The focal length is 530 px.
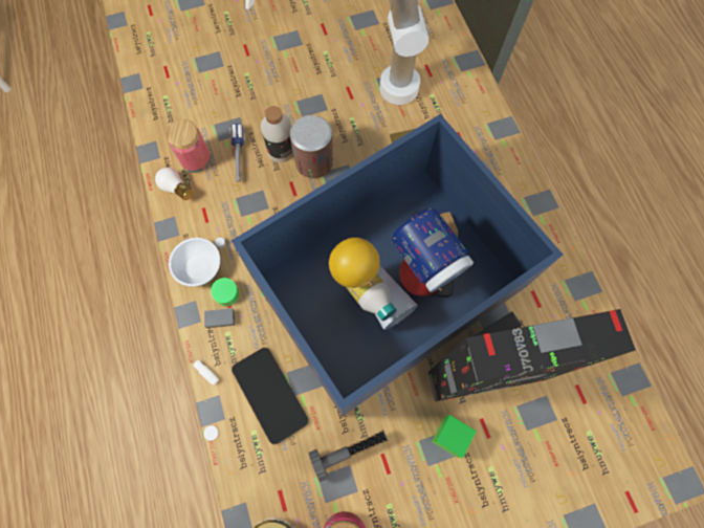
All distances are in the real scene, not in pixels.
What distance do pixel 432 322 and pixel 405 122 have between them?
414mm

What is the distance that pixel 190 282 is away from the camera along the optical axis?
0.93 m

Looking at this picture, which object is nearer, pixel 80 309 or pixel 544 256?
pixel 544 256

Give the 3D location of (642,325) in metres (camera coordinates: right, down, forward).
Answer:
(0.951, 0.201, 1.744)

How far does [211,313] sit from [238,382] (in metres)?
0.13

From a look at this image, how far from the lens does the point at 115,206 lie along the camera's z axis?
1861mm

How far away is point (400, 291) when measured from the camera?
0.88 metres

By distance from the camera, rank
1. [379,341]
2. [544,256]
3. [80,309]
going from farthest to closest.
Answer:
1. [80,309]
2. [379,341]
3. [544,256]

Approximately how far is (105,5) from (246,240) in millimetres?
751

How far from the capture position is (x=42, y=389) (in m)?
1.65

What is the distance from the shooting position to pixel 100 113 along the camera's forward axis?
1988 millimetres

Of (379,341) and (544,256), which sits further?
(379,341)

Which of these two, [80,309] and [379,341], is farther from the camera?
[80,309]

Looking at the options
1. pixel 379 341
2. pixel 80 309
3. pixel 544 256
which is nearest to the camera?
pixel 544 256

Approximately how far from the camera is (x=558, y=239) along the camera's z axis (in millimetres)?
984

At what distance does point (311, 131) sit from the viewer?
0.93 metres

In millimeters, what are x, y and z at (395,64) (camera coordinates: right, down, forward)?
(82, -377, 994)

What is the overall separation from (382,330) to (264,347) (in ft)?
0.68

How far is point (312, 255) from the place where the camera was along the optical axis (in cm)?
96.4

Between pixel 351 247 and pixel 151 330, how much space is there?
1.18m

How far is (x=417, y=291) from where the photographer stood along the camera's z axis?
883mm

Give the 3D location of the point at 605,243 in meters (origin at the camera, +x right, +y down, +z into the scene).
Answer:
(0.874, -0.070, 1.837)

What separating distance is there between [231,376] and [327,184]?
36.5cm
